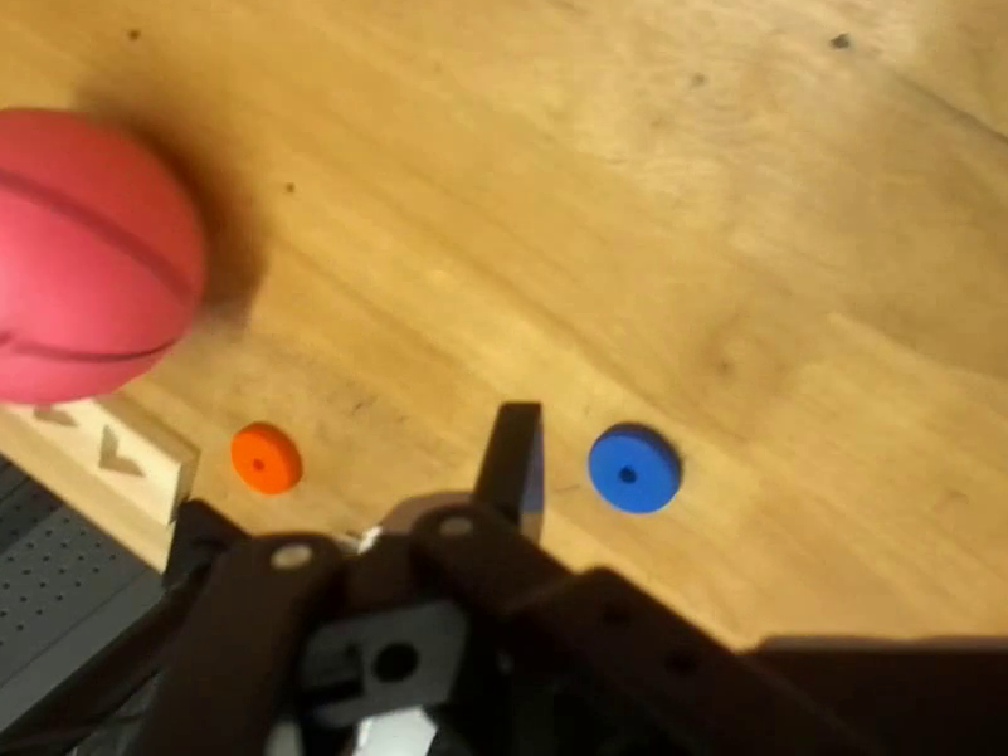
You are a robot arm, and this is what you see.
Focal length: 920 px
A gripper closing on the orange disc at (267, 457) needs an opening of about 0.04 meters.
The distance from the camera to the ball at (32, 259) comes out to 0.33 meters.
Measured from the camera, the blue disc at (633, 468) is 0.37 meters away.
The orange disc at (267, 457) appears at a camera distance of 0.45 meters.
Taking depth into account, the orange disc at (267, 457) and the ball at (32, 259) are 0.16 meters apart.
